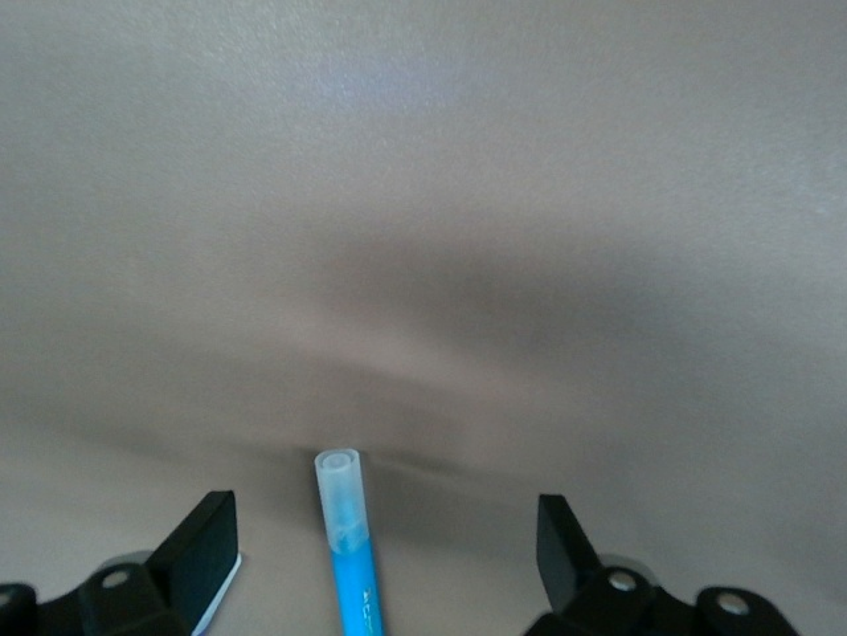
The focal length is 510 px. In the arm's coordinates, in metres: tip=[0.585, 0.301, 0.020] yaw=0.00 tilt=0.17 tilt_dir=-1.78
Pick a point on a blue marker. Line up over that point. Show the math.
Blue marker: at (336, 467)
Where the gripper would land: (398, 467)
Gap right in the image ≈ -0.021 m
Gap up in the image ≈ 0.002 m
Image right, in the arm's axes = (cos(yaw), sin(yaw)) = (cos(0.00), sin(0.00)) = (1.000, 0.000)
Image up, in the arm's axes = (-sin(yaw), cos(yaw)) = (0.000, 1.000)
Move = gap right × image right + gap up × image up = -0.021 × (1.000, 0.000) + 0.002 × (0.000, 1.000) = (-0.021, 0.002) m
Goal = tip + move = (0.585, 0.301) + (-0.021, 0.002) = (0.564, 0.303) m
Distance to move = √((-0.021)² + 0.002²) = 0.021 m
Lined up already (within 0.02 m)? 0.021 ≥ 0.02, so no
